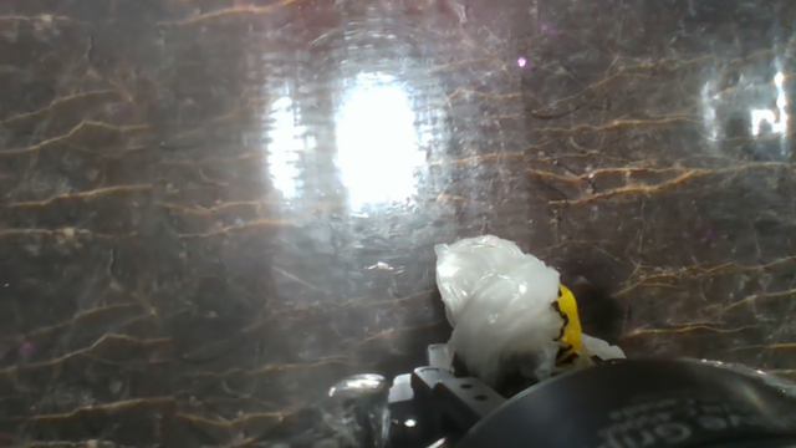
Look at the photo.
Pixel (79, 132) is 0.0 cm above the tabletop.
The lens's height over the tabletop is 39.1 cm.
